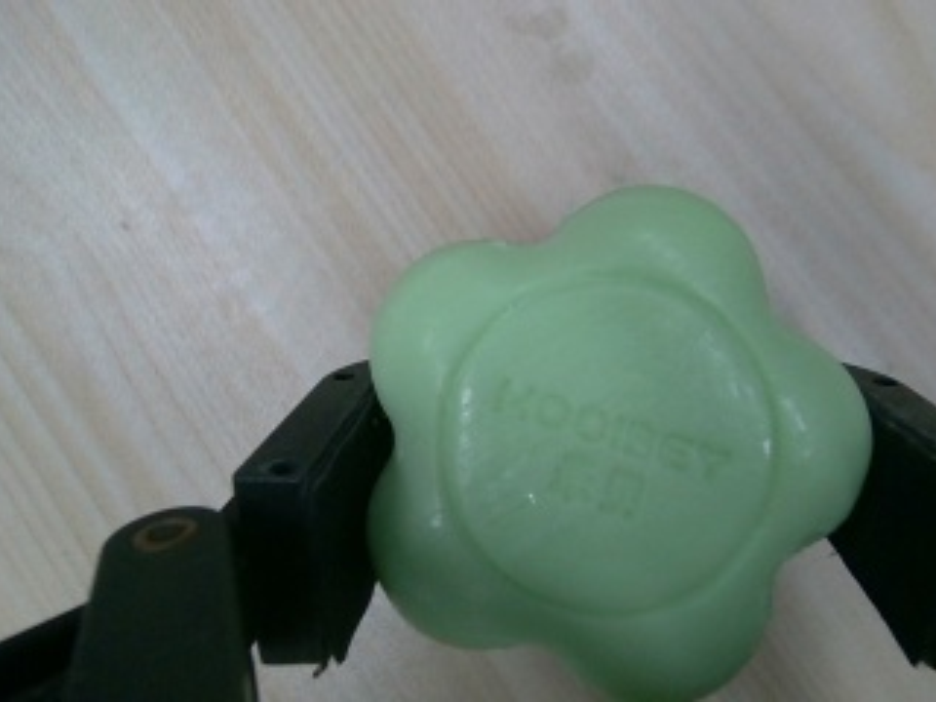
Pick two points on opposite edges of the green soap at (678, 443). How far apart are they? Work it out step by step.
Physical size ≈ 5.6 cm
Opposite edges: (397, 439), (871, 446)
Apparent size = sqrt((871 - 397)^2 + (446 - 439)^2) = 474 px
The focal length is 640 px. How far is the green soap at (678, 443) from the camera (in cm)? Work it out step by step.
Distance from the camera = focal length * physical size / apparent size = 640 * 5.6 / 474 = 7.6 cm
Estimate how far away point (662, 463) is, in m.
0.07
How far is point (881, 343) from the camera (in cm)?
12.8
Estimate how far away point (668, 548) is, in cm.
7.0
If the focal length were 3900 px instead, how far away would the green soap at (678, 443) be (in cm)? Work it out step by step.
Distance from the camera = focal length * physical size / apparent size = 3900 * 5.6 / 474 = 46.1 cm
